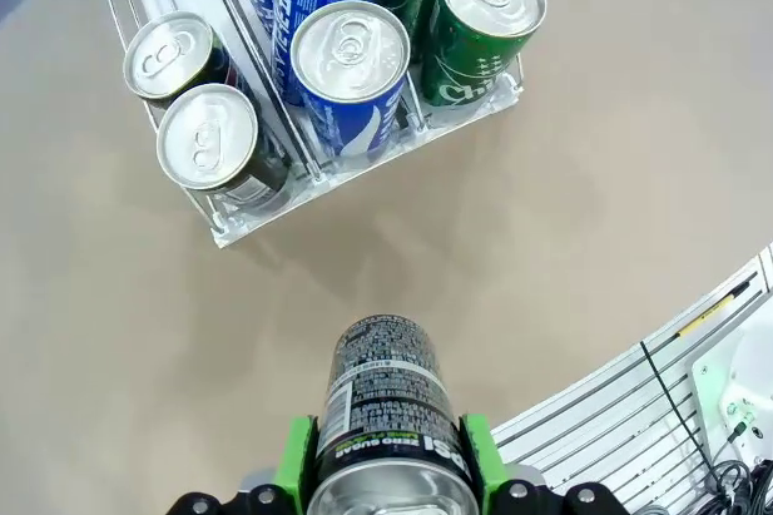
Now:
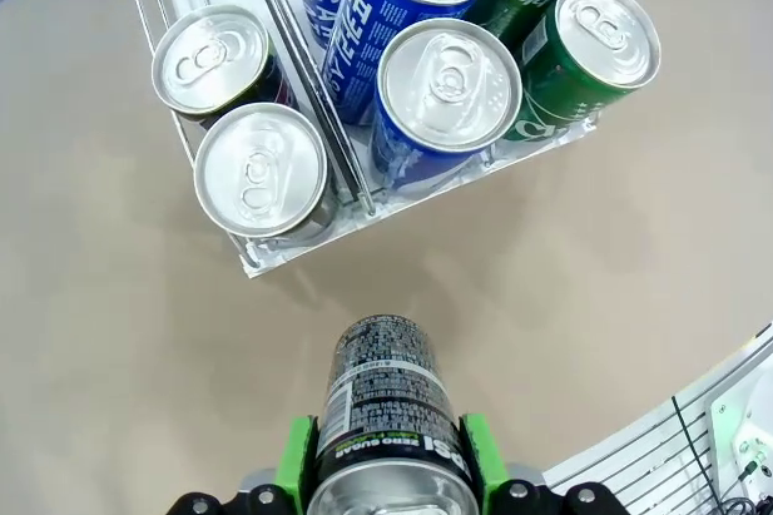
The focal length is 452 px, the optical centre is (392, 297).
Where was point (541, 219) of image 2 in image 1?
[482, 180]
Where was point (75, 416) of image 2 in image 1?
[71, 389]
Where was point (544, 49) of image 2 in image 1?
[440, 17]
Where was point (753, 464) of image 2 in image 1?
[742, 425]
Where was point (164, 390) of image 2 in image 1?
[149, 357]
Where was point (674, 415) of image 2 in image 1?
[653, 378]
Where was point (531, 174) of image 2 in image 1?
[470, 140]
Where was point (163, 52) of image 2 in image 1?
[132, 52]
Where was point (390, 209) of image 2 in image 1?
[339, 179]
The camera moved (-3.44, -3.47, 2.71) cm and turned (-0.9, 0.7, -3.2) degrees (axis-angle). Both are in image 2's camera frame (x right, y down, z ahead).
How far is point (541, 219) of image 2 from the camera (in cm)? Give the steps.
Same point in image 1: (482, 180)
Lens distortion: too large to triangulate
Depth by eye ≈ 29.7 cm
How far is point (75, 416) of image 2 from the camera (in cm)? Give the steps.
Same point in image 1: (71, 389)
Lens distortion: too large to triangulate
Depth by eye ≈ 28.6 cm
